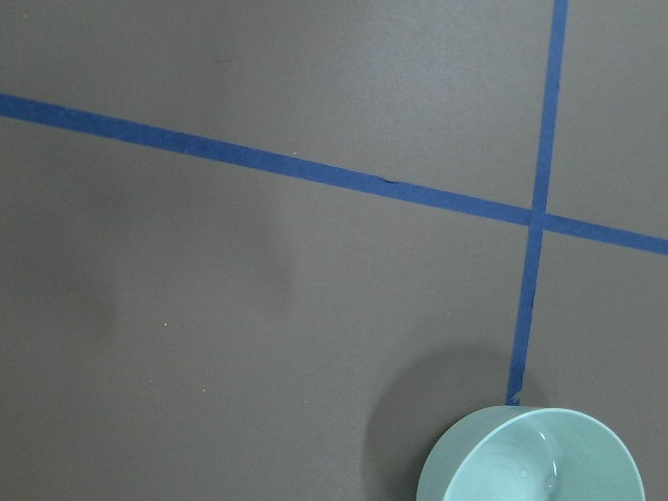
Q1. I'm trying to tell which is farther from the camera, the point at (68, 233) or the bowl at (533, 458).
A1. The bowl at (533, 458).

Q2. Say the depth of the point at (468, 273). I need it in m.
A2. 0.27 m.

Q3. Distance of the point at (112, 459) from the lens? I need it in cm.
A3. 23 cm.

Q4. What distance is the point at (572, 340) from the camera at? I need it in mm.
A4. 291 mm.

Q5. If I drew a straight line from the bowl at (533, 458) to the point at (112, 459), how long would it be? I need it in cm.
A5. 22 cm.

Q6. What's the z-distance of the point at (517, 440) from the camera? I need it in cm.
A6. 27 cm.

